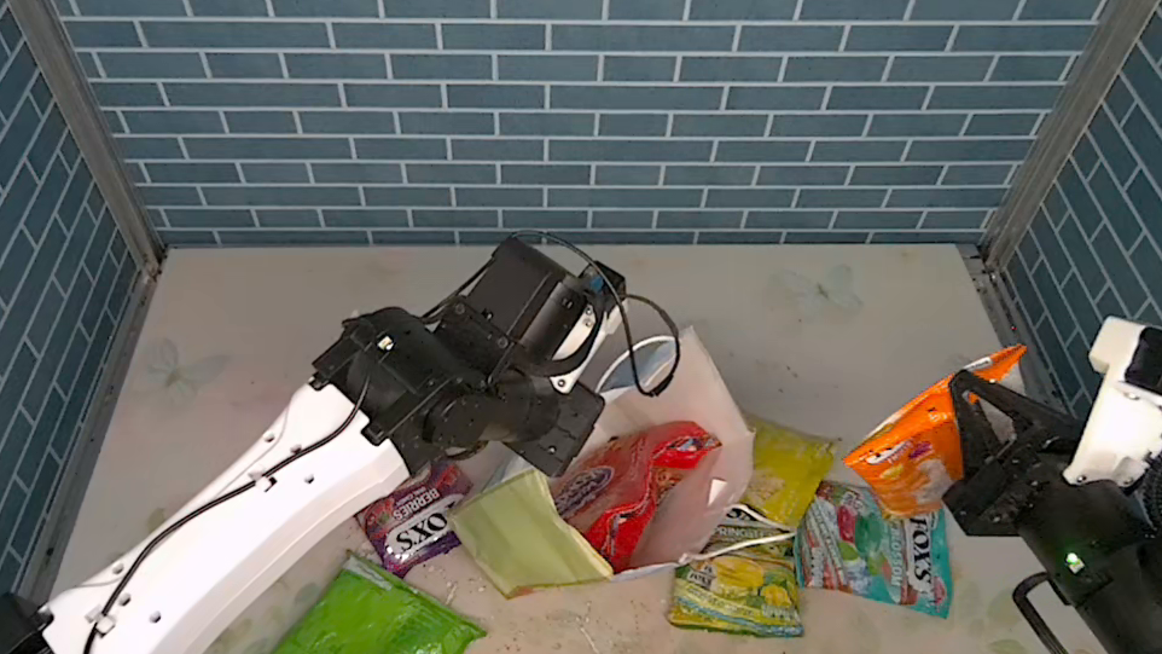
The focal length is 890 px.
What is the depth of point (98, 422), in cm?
110.5
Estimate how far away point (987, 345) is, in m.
1.158
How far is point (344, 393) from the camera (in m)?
0.472
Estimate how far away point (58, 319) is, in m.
1.050
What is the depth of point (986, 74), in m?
1.067
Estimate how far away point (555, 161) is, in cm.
116.1
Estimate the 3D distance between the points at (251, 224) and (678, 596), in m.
0.768
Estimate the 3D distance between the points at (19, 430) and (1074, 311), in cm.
125.9
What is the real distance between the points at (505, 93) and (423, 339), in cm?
65.2
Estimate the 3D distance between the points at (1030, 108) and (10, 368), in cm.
122.7
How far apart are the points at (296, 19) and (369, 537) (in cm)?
57.9
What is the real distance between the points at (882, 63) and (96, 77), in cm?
93.1
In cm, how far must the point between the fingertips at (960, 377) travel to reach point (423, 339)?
34.6
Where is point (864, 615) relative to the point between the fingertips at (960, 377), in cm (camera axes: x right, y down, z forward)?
6.1, 26.2, 33.7
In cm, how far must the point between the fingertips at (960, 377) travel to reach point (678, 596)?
43.2
